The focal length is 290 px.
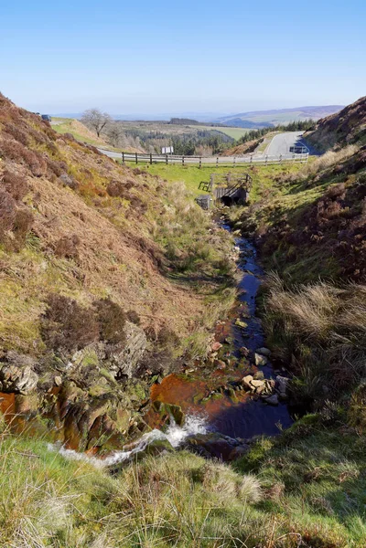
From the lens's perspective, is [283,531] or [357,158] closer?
[283,531]

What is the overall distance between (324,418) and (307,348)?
10.6 ft

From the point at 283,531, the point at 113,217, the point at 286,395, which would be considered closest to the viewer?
the point at 283,531

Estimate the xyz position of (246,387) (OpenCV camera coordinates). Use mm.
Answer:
(2132, 3820, 9727)

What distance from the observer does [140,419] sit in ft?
26.2

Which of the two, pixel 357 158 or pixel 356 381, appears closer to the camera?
pixel 356 381

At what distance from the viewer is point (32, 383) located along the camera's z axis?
6.79 meters

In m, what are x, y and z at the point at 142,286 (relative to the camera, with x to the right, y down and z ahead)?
(-1.81, 0.55, 12.86)

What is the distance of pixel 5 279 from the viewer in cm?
802

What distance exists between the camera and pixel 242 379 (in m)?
9.91

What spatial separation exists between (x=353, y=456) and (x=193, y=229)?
57.0ft

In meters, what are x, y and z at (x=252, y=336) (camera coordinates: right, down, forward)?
(2.93, 2.65, 12.28)

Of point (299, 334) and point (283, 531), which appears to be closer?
point (283, 531)

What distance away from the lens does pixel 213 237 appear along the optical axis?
20.8 meters

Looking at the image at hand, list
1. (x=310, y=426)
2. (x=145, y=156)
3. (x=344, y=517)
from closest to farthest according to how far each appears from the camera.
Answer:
1. (x=344, y=517)
2. (x=310, y=426)
3. (x=145, y=156)

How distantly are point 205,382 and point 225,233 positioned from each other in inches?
576

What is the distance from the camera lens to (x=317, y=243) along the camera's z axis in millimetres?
14898

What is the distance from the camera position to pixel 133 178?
23531mm

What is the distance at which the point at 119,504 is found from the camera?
340 centimetres

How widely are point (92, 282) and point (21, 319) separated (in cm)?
317

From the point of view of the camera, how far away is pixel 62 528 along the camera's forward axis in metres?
2.82

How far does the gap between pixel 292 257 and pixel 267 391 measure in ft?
28.3

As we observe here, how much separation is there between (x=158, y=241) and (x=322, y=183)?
15123 millimetres
